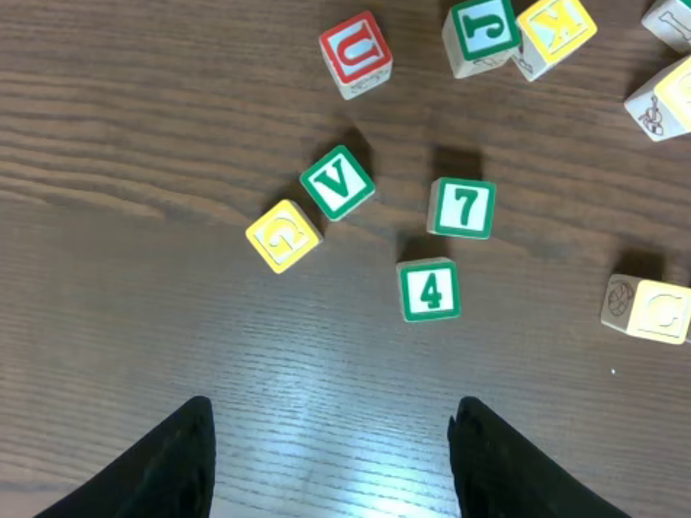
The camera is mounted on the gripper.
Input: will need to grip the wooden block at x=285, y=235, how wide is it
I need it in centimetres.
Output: Roughly 3.2 cm
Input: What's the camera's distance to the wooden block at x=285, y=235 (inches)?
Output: Roughly 10.1 in
